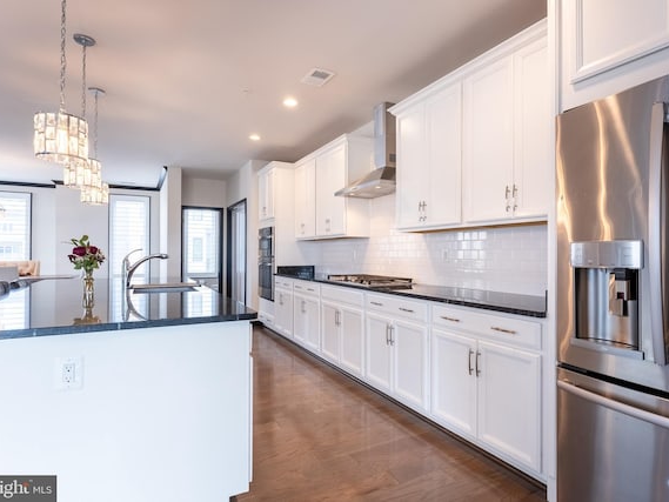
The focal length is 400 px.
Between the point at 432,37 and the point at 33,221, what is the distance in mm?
9330

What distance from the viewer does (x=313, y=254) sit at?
19.4 ft

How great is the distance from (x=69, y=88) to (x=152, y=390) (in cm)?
339

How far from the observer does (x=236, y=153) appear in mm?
6140

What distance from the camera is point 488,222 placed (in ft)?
8.41

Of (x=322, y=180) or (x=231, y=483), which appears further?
(x=322, y=180)

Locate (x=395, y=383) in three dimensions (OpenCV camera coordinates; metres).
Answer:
(0.46, 0.99, 2.97)

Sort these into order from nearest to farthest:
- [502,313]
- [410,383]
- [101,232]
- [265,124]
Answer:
[502,313] → [410,383] → [265,124] → [101,232]

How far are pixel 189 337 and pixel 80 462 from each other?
57 centimetres

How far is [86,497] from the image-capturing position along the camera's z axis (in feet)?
5.04

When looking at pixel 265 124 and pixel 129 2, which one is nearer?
pixel 129 2

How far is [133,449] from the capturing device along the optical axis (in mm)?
1592

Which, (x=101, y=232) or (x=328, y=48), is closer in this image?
(x=328, y=48)

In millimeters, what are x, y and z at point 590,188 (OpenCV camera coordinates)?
(1011, -245, 1539)

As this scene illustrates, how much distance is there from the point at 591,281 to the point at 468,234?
1617 millimetres

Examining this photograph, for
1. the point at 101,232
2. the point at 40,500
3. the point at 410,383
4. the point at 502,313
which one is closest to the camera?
the point at 40,500

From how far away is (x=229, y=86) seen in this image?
364cm

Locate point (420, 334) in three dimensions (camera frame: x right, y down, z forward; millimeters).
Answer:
(587, 568, 2711)

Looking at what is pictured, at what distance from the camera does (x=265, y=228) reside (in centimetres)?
607

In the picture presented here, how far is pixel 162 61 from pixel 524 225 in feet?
9.72

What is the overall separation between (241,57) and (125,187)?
7.11 m

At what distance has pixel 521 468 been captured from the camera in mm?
2030

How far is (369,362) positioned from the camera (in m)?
3.31
